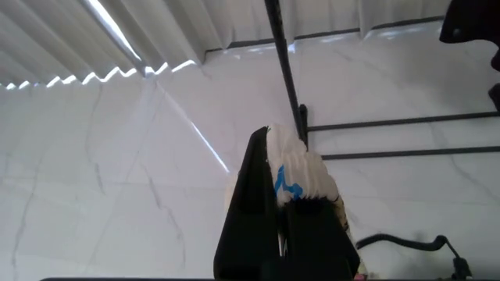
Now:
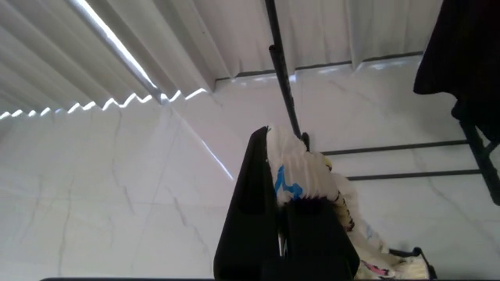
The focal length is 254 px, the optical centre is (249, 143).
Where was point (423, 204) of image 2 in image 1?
[443, 186]
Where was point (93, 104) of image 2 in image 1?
[73, 78]
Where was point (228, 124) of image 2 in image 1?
[217, 97]
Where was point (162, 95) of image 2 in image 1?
[147, 68]
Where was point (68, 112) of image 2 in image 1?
[47, 85]
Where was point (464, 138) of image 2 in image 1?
[494, 110]
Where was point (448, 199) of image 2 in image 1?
[476, 181]
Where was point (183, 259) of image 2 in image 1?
[154, 246]
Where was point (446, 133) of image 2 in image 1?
[471, 105]
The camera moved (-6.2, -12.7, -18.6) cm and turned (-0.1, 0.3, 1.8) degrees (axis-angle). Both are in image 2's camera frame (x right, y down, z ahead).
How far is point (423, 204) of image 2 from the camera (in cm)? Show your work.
Same point in image 1: (443, 186)
Lens distortion: small
With the camera's turn undone = (443, 186) rotated by (0.1, -0.3, -1.8) degrees = (442, 179)
Parallax in y = 179 - 204 = -25 px
Pixels from centre = 179 - 143 = 36 px
Depth = (focal length * move down - pixels from centre * move ahead) / parallax = (254 * (-12.7) - 36 * (-18.6)) / (-25) = (-3225.8 - (-669.6)) / (-25) = -2556.2 / (-25) = 102.2 cm
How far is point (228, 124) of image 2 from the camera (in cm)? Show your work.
Same point in image 1: (217, 97)
Lens distortion: small
With the camera's turn undone = (217, 97) rotated by (0.1, -0.3, -1.8) degrees = (214, 98)
Parallax in y = 98 - 124 = -26 px
Pixels from centre = 98 - 143 = -45 px
Depth = (focal length * move down - pixels from centre * move ahead) / parallax = (254 * (-12.7) - (-45) * (-18.6)) / (-26) = (-3225.8 - 837) / (-26) = -4062.8 / (-26) = 156.3 cm
